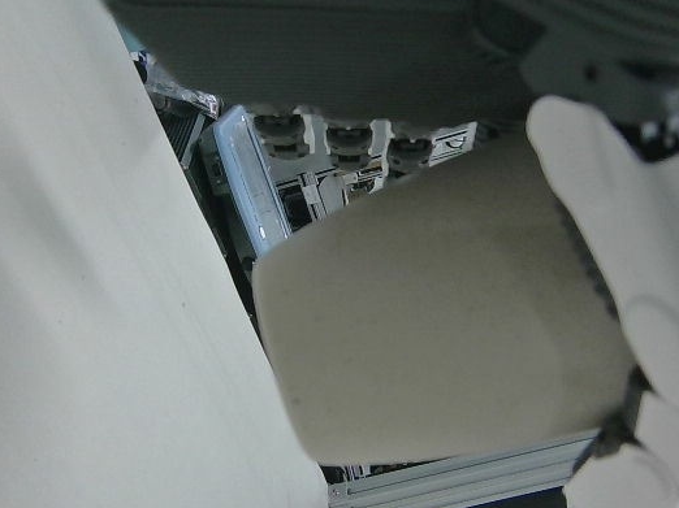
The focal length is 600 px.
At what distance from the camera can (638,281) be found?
0.260 ft

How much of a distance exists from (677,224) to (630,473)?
4.9cm

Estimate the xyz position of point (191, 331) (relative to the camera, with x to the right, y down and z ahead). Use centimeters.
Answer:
(-10.9, 5.8, 44.3)

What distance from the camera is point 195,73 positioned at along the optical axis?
0.299ft

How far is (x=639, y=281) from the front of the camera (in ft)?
0.259

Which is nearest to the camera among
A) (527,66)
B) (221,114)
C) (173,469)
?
(527,66)

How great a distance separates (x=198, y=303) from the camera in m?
0.470

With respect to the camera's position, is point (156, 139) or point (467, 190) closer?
point (467, 190)

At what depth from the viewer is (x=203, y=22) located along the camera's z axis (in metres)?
0.082

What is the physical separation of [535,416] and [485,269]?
0.094 ft

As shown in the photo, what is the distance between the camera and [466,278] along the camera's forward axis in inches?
4.33

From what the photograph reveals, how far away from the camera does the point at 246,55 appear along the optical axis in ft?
0.283

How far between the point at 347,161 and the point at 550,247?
0.080 meters

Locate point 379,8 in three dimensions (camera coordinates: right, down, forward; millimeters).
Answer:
(5, -31, 76)

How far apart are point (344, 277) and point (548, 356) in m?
0.041

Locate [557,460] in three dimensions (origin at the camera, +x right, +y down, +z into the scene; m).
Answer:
(0.256, 0.243, 0.696)

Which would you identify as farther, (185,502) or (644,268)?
(185,502)

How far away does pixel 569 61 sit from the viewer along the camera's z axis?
72 millimetres

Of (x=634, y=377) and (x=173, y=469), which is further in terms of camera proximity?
(x=173, y=469)

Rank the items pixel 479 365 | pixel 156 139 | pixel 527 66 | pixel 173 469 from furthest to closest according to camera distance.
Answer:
pixel 156 139
pixel 173 469
pixel 479 365
pixel 527 66

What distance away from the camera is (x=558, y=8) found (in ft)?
0.207

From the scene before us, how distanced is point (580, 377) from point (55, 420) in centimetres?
23.4

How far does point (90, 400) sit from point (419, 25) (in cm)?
27.0
